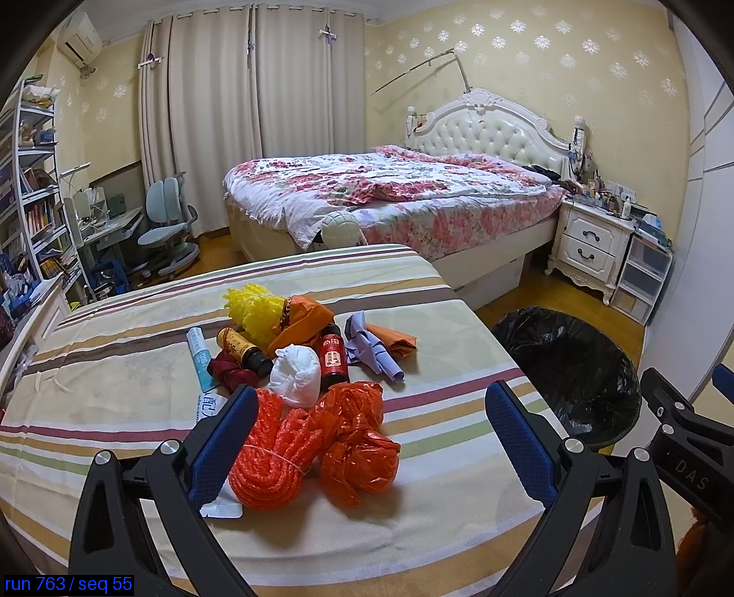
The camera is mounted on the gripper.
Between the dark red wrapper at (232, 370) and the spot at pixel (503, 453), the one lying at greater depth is the dark red wrapper at (232, 370).
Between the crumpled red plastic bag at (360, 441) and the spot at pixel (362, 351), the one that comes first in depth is the crumpled red plastic bag at (360, 441).
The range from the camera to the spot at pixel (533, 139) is 162cm.
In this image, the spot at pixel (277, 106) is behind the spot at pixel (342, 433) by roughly 201cm.
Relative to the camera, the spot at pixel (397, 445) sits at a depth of 15cm.
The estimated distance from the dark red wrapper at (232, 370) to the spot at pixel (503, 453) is 22cm.
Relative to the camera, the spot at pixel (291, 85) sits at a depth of 211cm.
